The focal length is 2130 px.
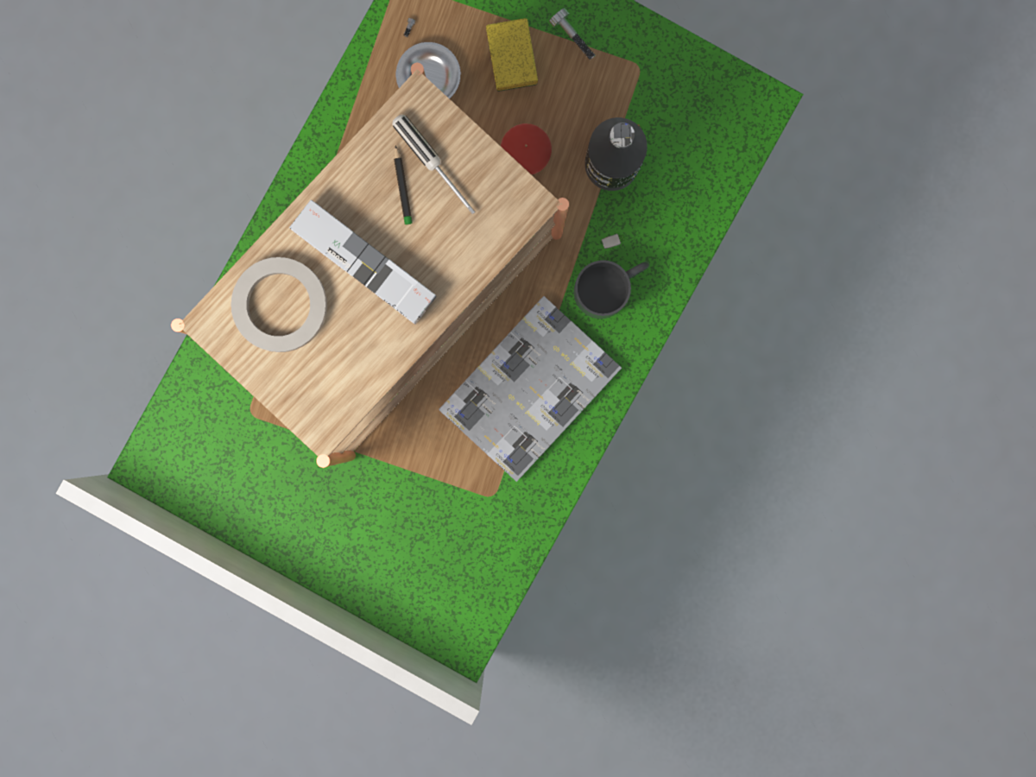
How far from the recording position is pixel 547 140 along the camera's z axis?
291.7 cm

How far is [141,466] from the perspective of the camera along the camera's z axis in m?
2.958

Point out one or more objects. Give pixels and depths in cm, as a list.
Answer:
- bottle [615,154]: 273.0 cm
- pencil [402,187]: 254.7 cm

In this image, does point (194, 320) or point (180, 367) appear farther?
point (180, 367)

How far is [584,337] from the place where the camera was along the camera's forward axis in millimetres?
2935

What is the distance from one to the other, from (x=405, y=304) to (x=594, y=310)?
1.649 ft

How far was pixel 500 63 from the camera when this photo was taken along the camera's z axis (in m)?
2.935

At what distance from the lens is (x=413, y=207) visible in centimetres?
255.6

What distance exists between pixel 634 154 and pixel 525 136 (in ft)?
0.698

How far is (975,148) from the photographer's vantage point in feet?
11.936

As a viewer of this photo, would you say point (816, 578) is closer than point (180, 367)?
No

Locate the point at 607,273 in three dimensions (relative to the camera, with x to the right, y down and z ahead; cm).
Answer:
(12.4, -16.0, 295.8)

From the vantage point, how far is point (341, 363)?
255.3 cm

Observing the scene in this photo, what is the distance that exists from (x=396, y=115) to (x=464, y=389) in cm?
50.6

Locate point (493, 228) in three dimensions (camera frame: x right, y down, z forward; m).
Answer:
(-0.030, -0.192, 2.555)

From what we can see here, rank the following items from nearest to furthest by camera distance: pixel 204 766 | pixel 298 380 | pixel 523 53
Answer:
pixel 298 380 < pixel 523 53 < pixel 204 766

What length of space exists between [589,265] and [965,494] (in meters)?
1.061

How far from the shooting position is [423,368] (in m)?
2.946
